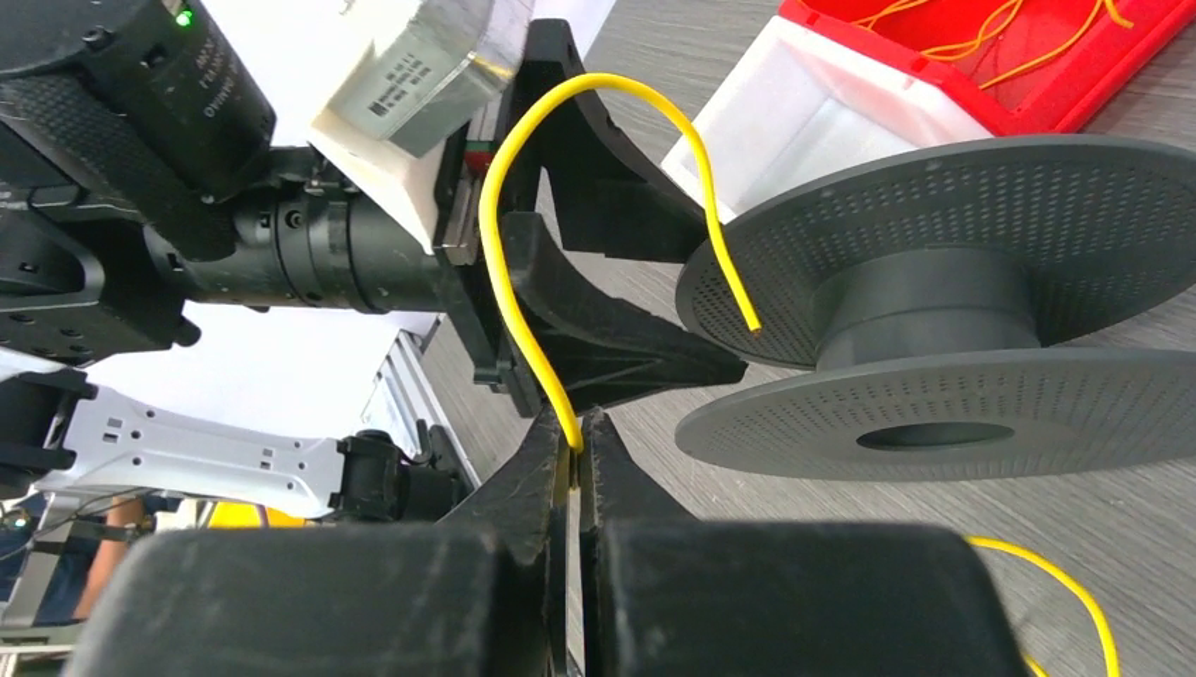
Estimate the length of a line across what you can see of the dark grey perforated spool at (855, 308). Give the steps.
Physical size ≈ 19.3 cm
Opposite edges: (679, 308), (1148, 308)
Size in pixels = 1148 − 679 = 469 px
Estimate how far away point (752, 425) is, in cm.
22.2
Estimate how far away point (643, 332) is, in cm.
20.0
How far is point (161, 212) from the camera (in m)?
0.169
